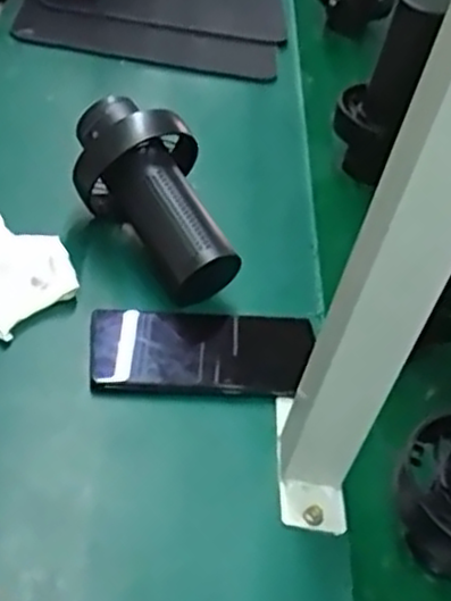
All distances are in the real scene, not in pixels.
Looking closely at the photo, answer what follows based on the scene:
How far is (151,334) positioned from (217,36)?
47.3 centimetres

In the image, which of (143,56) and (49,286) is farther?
(143,56)

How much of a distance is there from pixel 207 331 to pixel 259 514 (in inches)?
5.89

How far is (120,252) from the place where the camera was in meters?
0.634

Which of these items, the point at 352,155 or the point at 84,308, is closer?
the point at 84,308

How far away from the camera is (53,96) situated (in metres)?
0.782

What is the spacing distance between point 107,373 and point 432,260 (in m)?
0.235

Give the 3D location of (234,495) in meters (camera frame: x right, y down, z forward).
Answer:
(0.005, 0.120, 0.483)

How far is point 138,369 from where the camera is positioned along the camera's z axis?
534 millimetres

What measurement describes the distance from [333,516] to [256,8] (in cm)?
68.9

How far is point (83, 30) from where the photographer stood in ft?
2.843

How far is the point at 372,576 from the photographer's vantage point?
0.517 metres

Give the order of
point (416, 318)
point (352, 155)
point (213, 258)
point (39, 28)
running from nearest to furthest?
point (416, 318), point (213, 258), point (352, 155), point (39, 28)

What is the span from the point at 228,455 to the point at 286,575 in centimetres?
8.5

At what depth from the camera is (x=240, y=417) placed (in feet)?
1.707

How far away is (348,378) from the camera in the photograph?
1.555 ft

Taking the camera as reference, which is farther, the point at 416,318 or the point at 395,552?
the point at 395,552

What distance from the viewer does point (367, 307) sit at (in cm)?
44.0

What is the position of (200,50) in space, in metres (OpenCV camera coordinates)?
(-0.028, -0.278, 0.885)

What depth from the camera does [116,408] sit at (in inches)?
20.29

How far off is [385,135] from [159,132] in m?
0.213

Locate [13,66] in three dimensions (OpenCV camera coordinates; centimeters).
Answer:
(-21.8, -24.0, 80.4)

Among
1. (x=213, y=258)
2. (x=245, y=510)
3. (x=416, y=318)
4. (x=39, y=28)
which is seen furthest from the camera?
(x=39, y=28)
